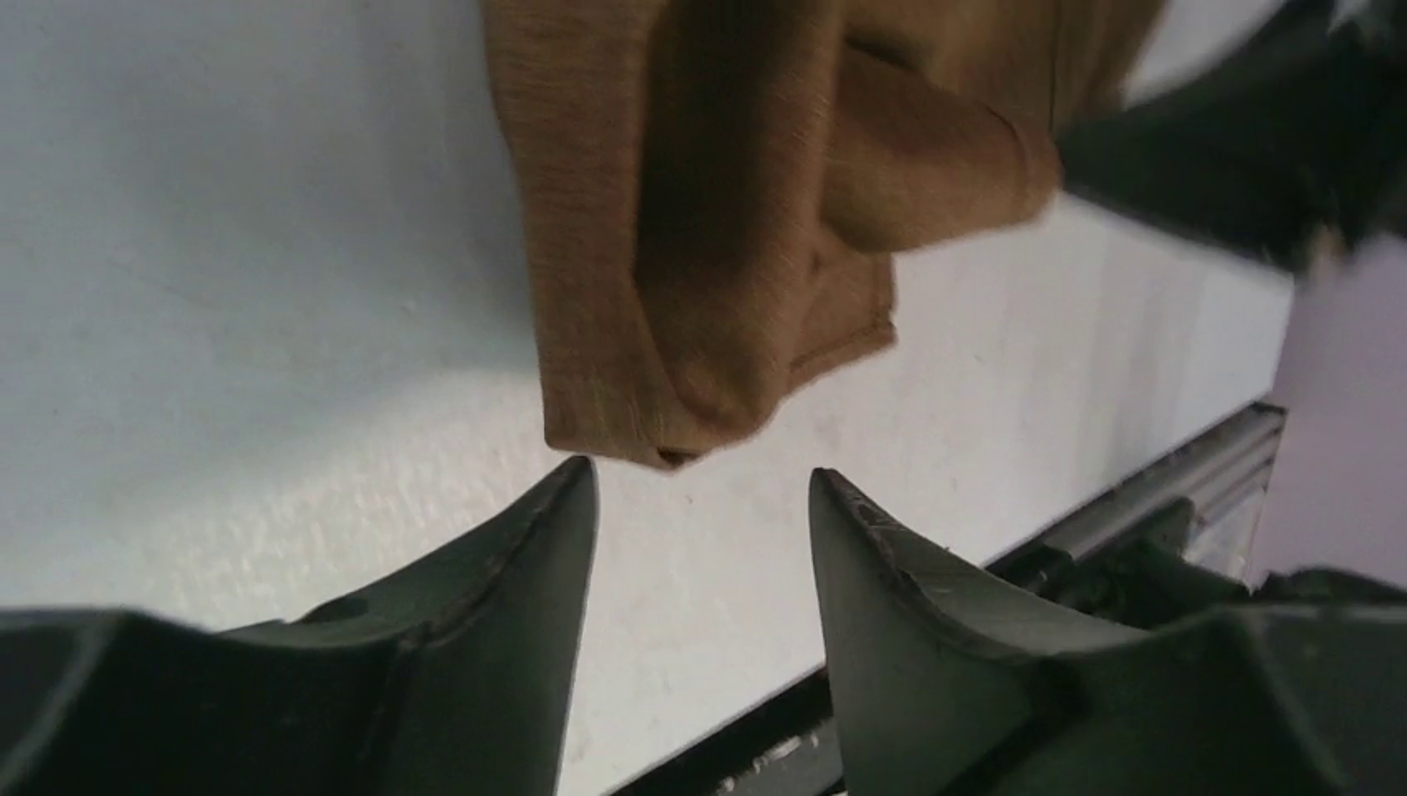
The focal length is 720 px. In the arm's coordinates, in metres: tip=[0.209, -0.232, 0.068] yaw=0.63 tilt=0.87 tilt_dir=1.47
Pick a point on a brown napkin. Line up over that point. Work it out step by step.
Brown napkin: pixel (759, 141)
Where the gripper would land: (637, 455)
Gap right in the picture ≈ 0.026 m
Gap up in the picture ≈ 0.070 m
Picture right, in the arm's axes = (cos(yaw), sin(yaw)) = (cos(0.63), sin(0.63)) = (0.808, 0.589)
Picture up, in the arm's axes = (-sin(yaw), cos(yaw)) = (-0.589, 0.808)
Move = gap right · picture right + gap up · picture up = 0.026 · (0.808, 0.589) + 0.070 · (-0.589, 0.808) = (-0.020, 0.072) m
New position = tip + move = (0.209, -0.232) + (-0.020, 0.072) = (0.189, -0.160) m
Distance to move = √((-0.020)² + 0.072²) = 0.075 m
Already lined up (within 0.02 m)? 0.075 ≥ 0.02, so no
